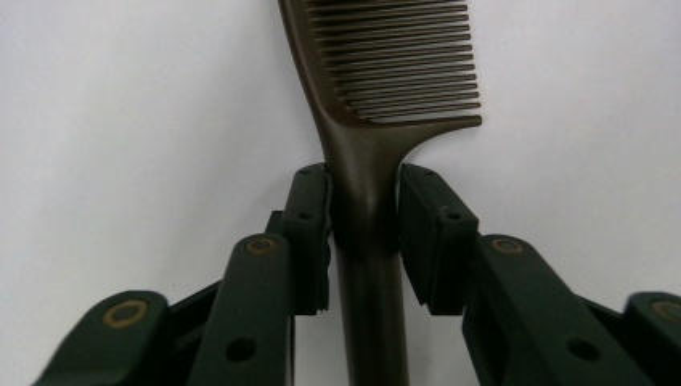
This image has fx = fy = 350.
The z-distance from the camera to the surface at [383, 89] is 9.0 centimeters.
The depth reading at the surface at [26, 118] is 11.3 centimeters.
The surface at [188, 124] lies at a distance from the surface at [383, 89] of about 6.2 centimeters.
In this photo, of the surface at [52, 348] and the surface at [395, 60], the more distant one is the surface at [52, 348].
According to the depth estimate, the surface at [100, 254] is 12.0 centimeters from the camera.
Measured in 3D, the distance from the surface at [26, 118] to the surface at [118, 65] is 3.7 centimeters.
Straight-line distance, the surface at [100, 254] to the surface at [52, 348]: 4.4 centimeters.
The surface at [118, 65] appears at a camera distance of 10.7 centimeters.
